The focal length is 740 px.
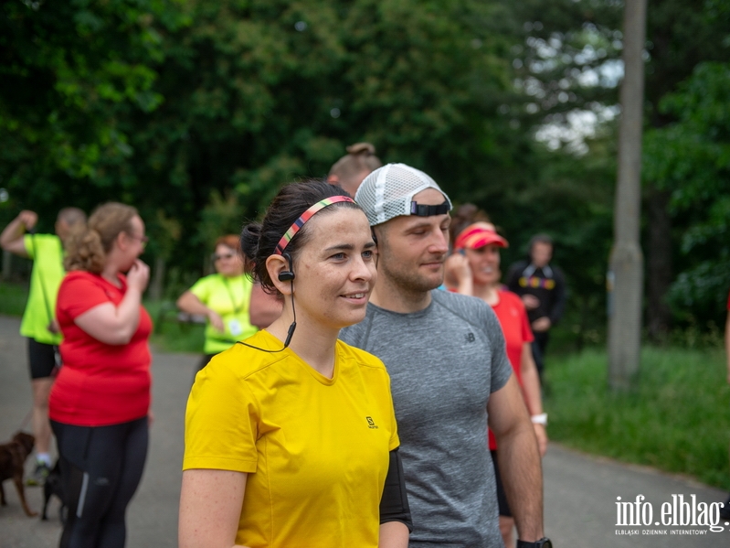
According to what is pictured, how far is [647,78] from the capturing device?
61.1 ft

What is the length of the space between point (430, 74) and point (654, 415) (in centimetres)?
1470

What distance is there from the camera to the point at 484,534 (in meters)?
2.43

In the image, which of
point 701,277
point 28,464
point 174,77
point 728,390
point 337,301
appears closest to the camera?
point 337,301

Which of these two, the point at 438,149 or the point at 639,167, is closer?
the point at 639,167

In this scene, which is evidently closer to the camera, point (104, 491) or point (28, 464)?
point (104, 491)

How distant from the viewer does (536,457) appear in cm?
268

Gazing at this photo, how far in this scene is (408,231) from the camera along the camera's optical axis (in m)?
2.51

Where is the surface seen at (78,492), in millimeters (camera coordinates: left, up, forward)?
(1379, -1050, 3520)

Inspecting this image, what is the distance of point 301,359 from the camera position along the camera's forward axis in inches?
74.4

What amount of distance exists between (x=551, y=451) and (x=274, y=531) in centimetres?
667

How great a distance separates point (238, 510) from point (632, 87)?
28.3ft

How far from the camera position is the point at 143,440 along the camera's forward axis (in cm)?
388

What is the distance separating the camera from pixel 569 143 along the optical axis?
1001 inches

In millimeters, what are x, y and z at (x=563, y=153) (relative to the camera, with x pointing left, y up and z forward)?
(-6740, 4101, 25262)

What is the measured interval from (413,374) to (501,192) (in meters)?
20.2

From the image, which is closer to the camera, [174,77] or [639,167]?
[639,167]

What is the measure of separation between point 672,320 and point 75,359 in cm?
2014

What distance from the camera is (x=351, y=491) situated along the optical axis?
181cm

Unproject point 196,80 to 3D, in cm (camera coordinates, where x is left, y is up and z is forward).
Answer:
(468, 539, 2045)

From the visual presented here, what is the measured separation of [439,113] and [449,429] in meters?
18.8

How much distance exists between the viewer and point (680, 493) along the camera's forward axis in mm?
6321

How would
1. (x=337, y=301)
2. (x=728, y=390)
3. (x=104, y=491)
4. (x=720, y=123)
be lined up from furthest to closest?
(x=720, y=123), (x=728, y=390), (x=104, y=491), (x=337, y=301)
